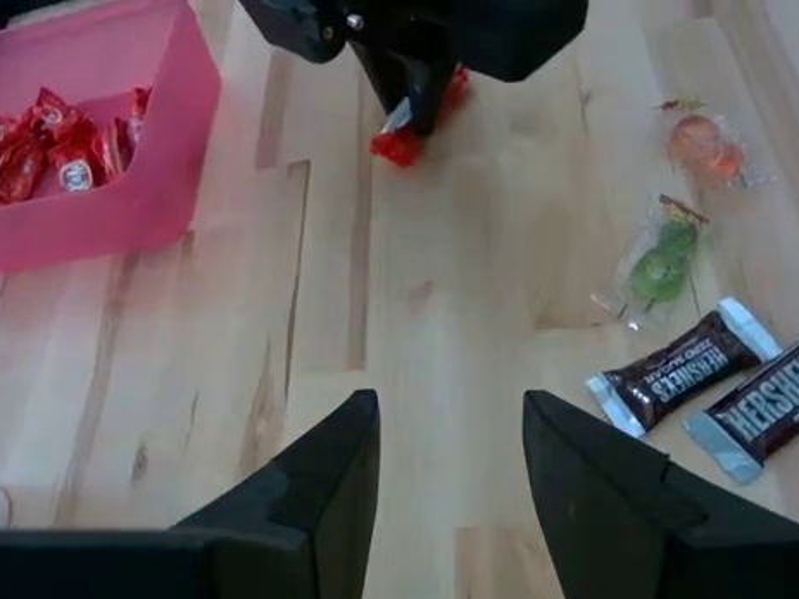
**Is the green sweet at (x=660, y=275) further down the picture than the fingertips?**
No.

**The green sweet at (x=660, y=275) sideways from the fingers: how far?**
The lateral shift required before the jaws line up with the green sweet at (x=660, y=275) is 11.7 cm right.

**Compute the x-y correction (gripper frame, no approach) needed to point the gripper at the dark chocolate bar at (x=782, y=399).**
The alignment correction needed for the dark chocolate bar at (x=782, y=399) in the end effector's frame is 14.8 cm right and 5.6 cm down.

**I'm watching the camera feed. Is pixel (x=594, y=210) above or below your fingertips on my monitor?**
In the picture, pixel (x=594, y=210) is above the fingertips.

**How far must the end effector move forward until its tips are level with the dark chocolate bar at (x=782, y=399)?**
Projected onto the approach axis, the distance from the fingertips to the dark chocolate bar at (x=782, y=399) comes to 10.9 cm.

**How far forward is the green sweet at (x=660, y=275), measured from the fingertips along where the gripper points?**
The along-axis distance from the fingertips to the green sweet at (x=660, y=275) works out to 17.0 cm.

